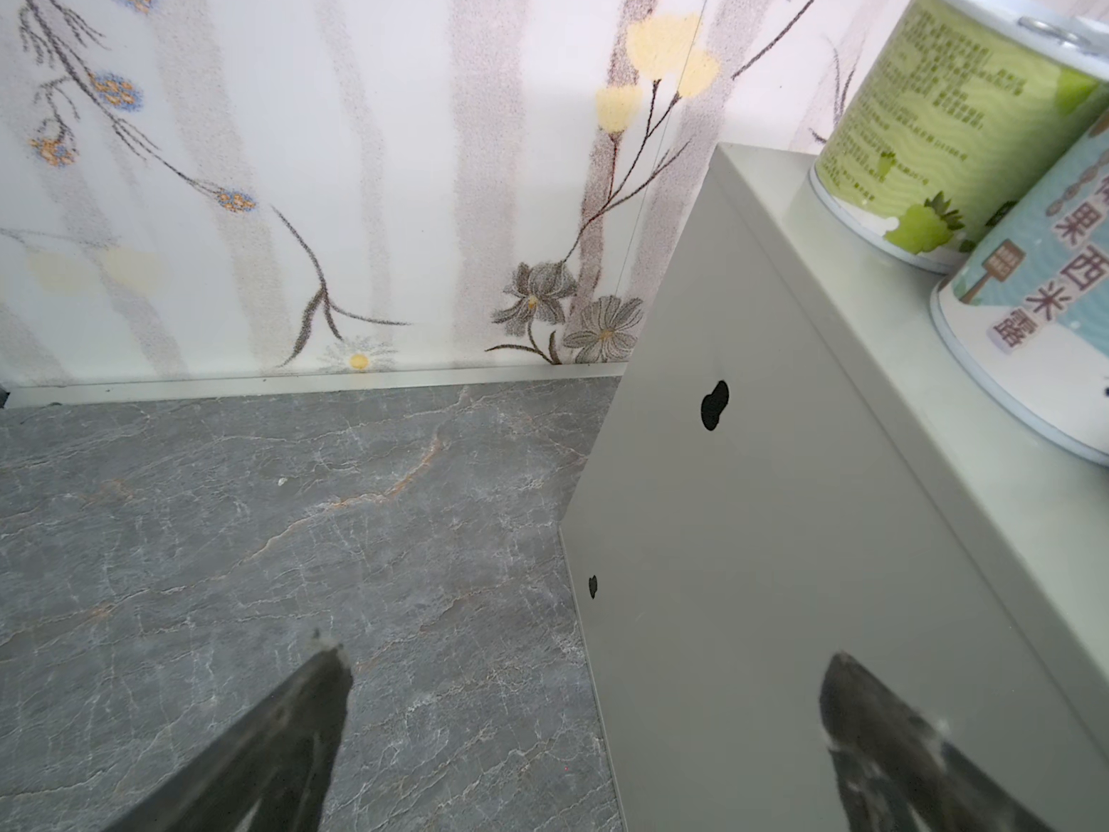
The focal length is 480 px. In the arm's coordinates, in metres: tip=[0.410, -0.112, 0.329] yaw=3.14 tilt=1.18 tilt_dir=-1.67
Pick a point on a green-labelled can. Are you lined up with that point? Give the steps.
Green-labelled can: at (991, 82)
Going straight down, the gripper lands at: (470, 788)
Error right in the picture ≈ 0.100 m
Error up in the picture ≈ 0.126 m
Picture right, in the arm's axes = (cos(yaw), sin(yaw)) = (cos(3.14), sin(3.14)) = (-1.000, 0.002)
Picture up, in the arm's axes = (-sin(yaw), cos(yaw)) = (-0.002, -1.000)
Move = error right × picture right + error up × picture up = 0.100 × (-1.000, 0.002) + 0.126 × (-0.002, -1.000) = (-0.100, -0.126) m
Target = tip + move = (0.410, -0.112) + (-0.100, -0.126) = (0.310, -0.238) m
Distance to move = √((-0.100)² + (-0.126)²) = 0.161 m
Lined up (within 0.02 m)? 0.161 ≥ 0.02, so no
